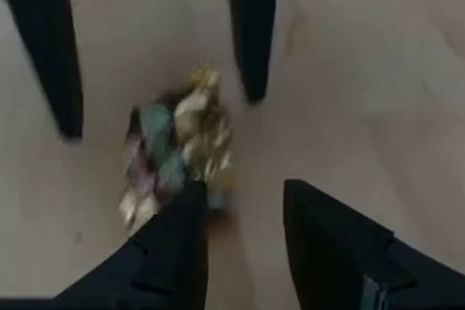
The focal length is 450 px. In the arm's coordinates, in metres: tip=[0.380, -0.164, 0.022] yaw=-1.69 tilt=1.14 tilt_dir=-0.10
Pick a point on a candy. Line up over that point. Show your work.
Candy: at (175, 155)
Spot straight below the gripper: (239, 245)
Offset right in the picture ~ -0.017 m
Offset up in the picture ~ 0.015 m
Picture right, in the arm's axes = (cos(yaw), sin(yaw)) = (cos(-1.69), sin(-1.69)) = (-0.119, -0.993)
Picture up, in the arm's axes = (-sin(yaw), cos(yaw)) = (0.993, -0.119)
Move = offset right * picture right + offset up * picture up = -0.017 * (-0.119, -0.993) + 0.015 * (0.993, -0.119) = (0.017, 0.015) m
Goal = tip + move = (0.380, -0.164) + (0.017, 0.015) = (0.397, -0.149) m
Distance to move = sqrt(0.017**2 + 0.015**2) = 0.023 m
Lined up to begin with (within 0.02 m)? 0.023 >= 0.02, so no
